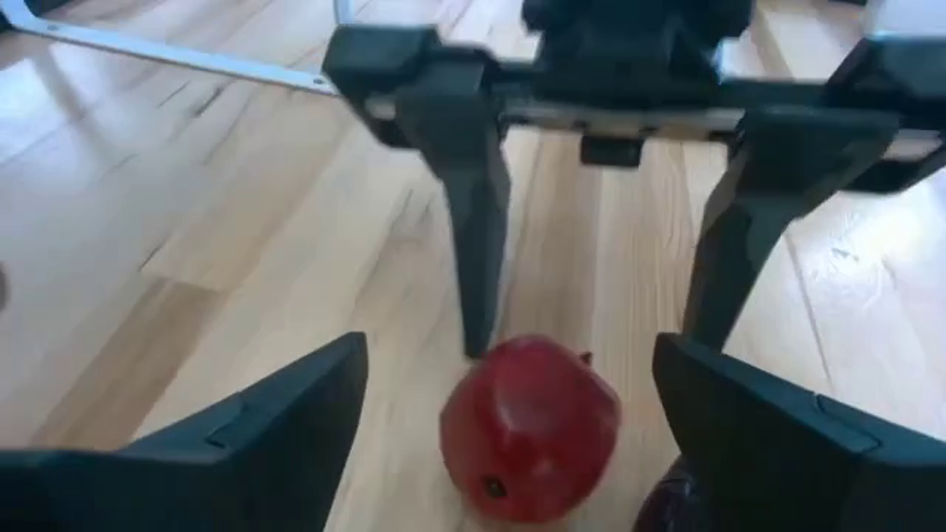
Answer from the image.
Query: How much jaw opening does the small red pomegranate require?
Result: 44 millimetres
